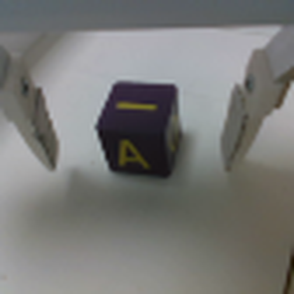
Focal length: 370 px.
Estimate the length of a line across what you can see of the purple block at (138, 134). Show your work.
Actual size ≈ 4.7 cm
Opposite edges: (135, 174), (142, 84)
Apparent size = sqrt((142 - 135)^2 + (174 - 84)^2) = 90 px
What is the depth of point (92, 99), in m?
0.237
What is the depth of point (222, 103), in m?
0.223
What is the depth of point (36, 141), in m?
0.183
